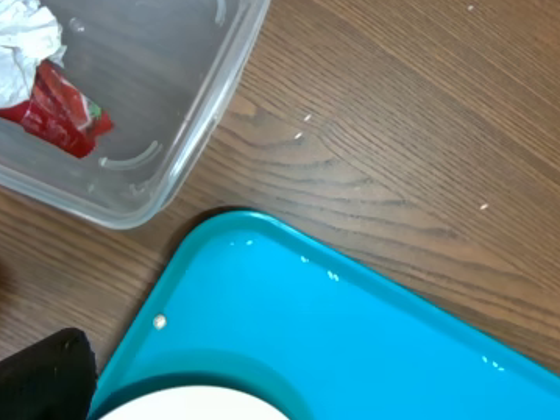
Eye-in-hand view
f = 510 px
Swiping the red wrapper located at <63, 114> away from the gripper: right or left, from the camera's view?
left
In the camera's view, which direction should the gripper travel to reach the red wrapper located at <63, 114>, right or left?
left
